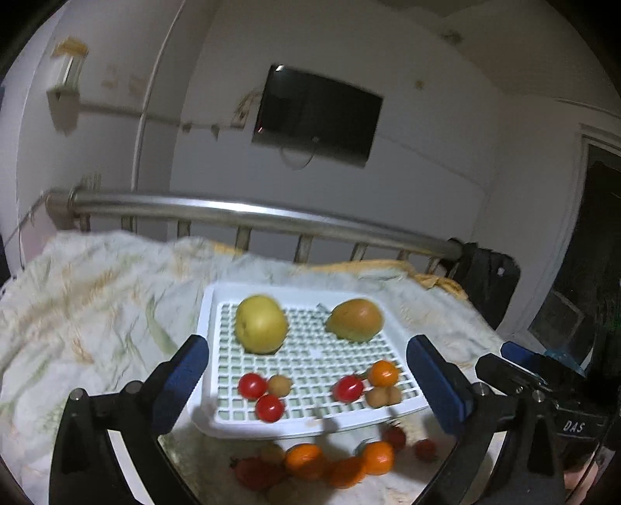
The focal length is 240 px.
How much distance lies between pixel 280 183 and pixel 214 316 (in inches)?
50.83

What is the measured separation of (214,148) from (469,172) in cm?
207.1

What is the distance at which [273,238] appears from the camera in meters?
1.560

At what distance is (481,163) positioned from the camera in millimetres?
1637

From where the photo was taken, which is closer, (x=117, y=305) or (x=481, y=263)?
(x=117, y=305)

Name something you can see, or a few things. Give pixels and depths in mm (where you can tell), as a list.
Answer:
- metal rail (248,214): 470 mm
- yellow apple (261,323): 265 mm
- pale patterned blanket (97,303)
- white slotted tray (217,422)
- tangerine (383,373): 270 mm
- wall screen (316,115): 1220 mm

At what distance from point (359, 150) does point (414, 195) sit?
61.7 centimetres

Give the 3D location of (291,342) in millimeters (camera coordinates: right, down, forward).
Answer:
(-22, 106, 328)

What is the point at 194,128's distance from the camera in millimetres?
1171

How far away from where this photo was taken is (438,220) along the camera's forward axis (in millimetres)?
1821

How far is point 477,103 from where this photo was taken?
1340mm

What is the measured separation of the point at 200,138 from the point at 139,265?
1.222 metres

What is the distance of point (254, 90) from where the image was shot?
1124 millimetres

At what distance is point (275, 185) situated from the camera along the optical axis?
4.805ft

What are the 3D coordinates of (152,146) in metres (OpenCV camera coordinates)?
(-0.758, -0.596, 0.879)

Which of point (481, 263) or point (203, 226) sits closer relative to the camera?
point (481, 263)

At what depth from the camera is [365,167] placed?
1508mm

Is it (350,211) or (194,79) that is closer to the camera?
(194,79)
